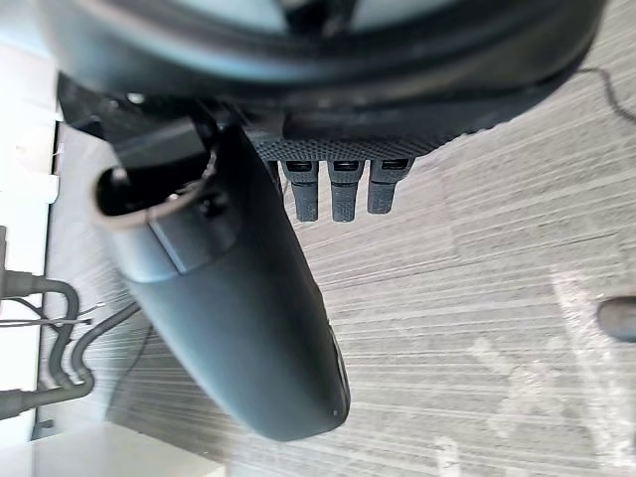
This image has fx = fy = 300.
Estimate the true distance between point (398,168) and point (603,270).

approx 54.9 centimeters

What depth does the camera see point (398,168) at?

I'd say 11.4 centimeters.

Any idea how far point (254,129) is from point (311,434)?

That's roughly 7.3 centimeters.

